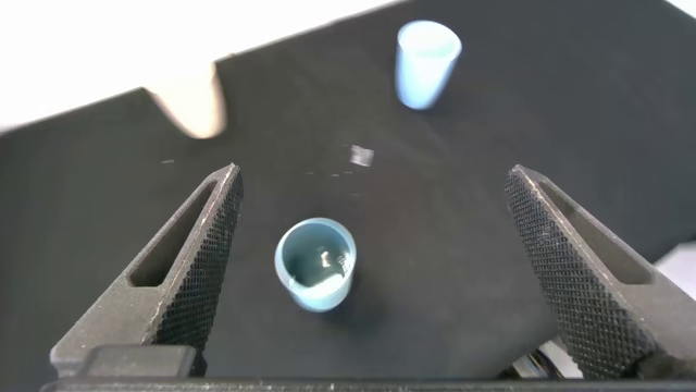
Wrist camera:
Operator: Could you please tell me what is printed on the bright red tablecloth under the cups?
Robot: The surface is dark, not bright red.
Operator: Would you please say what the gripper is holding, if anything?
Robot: The gripper is open and isn't holding anything.
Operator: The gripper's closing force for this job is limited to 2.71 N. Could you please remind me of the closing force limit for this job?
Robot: The closing force limit is 2.71 N.
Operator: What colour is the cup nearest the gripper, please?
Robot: Light blue.
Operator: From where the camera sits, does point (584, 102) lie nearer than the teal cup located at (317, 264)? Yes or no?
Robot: no
